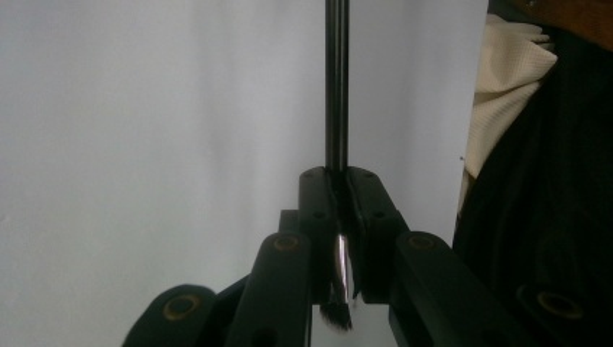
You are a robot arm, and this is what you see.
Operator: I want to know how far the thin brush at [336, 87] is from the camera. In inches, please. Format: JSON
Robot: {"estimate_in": 3.2}
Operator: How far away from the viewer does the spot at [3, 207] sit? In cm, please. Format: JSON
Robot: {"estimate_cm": 14.0}
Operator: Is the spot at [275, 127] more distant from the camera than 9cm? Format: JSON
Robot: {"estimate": true}
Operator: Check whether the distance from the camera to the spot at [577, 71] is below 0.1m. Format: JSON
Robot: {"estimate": false}
